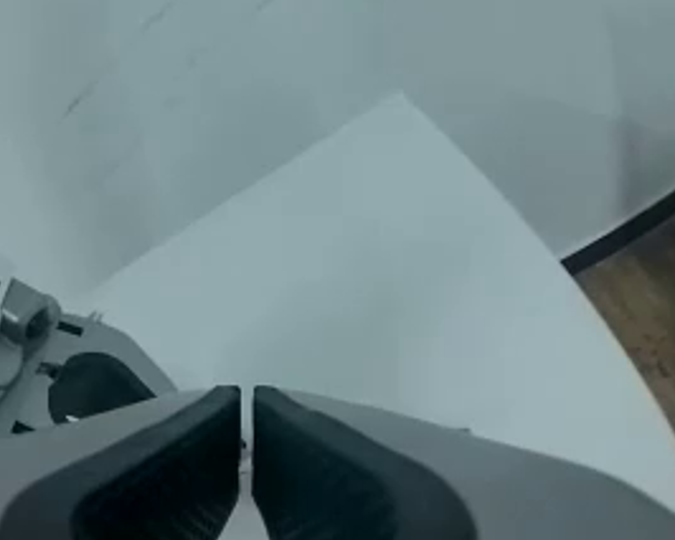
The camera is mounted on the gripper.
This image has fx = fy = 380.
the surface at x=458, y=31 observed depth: 62 centimeters
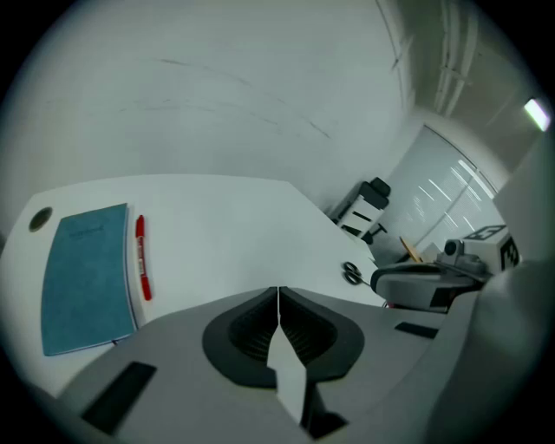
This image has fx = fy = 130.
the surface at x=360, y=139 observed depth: 100 centimeters
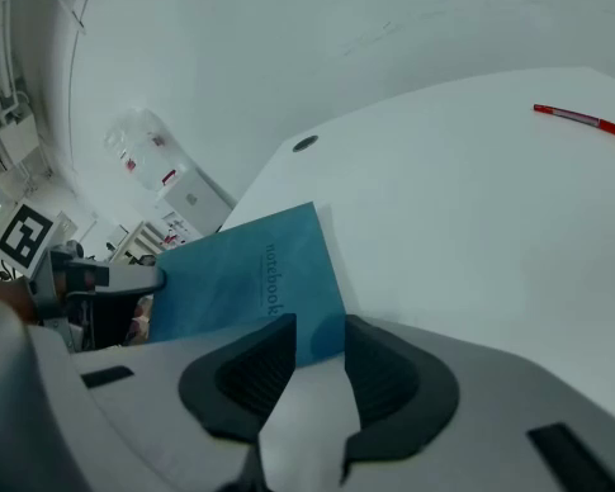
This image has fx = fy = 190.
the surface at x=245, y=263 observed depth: 17 centimeters
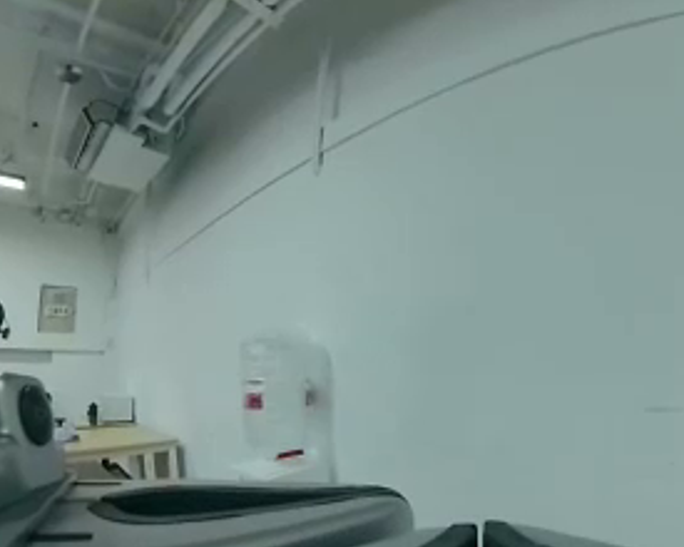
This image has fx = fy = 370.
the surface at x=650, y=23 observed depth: 76 centimeters
